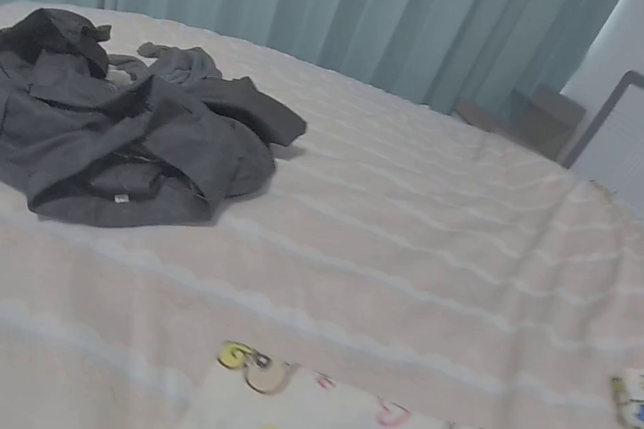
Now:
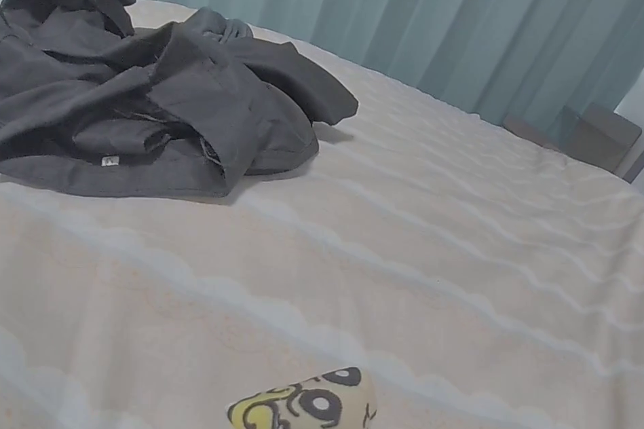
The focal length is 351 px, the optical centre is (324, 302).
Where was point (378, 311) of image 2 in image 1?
[322, 294]
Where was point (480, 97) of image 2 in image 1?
[431, 86]
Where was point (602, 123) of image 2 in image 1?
[548, 104]
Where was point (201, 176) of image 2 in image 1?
[191, 207]
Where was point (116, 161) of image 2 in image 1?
[126, 198]
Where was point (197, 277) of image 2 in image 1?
[199, 281]
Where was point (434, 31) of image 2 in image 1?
[384, 26]
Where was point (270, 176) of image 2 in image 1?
[241, 197]
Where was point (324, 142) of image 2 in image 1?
[280, 160]
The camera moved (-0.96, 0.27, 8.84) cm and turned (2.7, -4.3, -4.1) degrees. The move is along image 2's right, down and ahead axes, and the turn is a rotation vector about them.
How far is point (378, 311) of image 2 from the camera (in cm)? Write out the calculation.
Same point in image 1: (322, 294)
Lens distortion: small
With the camera's turn undone = (322, 294) rotated by (-2.7, 4.3, 4.1) degrees = (348, 311)
Shift in x = 348 - 378 = -30 px
Pixels from centre = 348 - 324 = 24 px
Depth = (focal length × move right - pixels from centre × move ahead) / shift = (351 × (-0.96) - 24 × 8.84) / (-30) = (-336.96 - 212.16) / (-30) = -549.12 / (-30) = 18.3 cm
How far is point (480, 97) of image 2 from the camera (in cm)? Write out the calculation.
Same point in image 1: (431, 86)
Lens distortion: too large to triangulate
Estimated depth ≈ 109.5 cm
